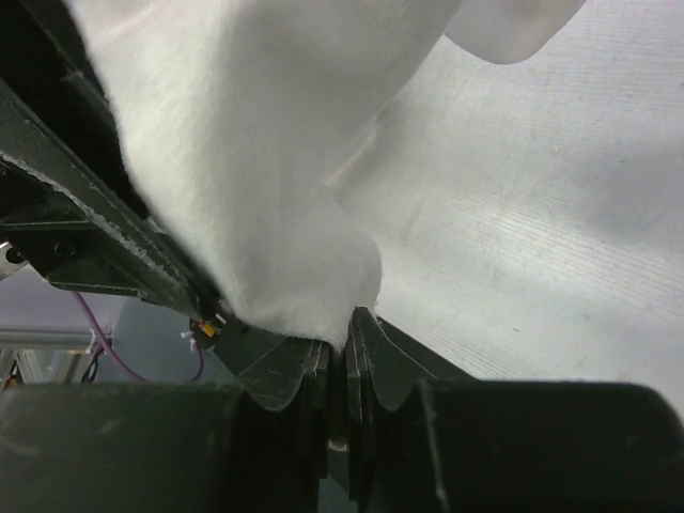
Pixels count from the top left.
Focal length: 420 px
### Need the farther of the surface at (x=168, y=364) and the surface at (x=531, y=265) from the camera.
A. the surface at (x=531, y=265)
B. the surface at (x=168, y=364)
B

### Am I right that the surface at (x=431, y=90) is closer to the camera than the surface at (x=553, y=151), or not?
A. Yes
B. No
B

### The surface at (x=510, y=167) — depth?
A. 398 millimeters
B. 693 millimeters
A

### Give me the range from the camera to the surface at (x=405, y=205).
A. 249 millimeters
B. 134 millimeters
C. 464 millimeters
C

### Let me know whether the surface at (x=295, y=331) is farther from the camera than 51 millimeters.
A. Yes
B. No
A

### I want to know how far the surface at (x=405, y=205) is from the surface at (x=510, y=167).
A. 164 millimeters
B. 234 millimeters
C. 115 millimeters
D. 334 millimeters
C

